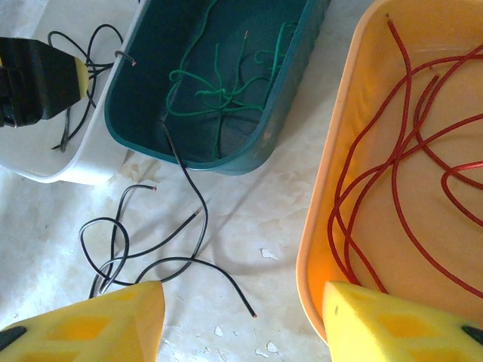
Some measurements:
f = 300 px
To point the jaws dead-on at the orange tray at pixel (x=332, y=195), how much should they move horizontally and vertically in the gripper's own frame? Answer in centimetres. Right 6 cm / down 2 cm.
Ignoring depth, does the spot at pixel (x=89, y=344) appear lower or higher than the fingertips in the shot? Lower.
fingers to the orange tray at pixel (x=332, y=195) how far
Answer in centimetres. 13 cm.
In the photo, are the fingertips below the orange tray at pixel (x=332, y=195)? Yes.
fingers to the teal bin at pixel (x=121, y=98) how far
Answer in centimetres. 25 cm.
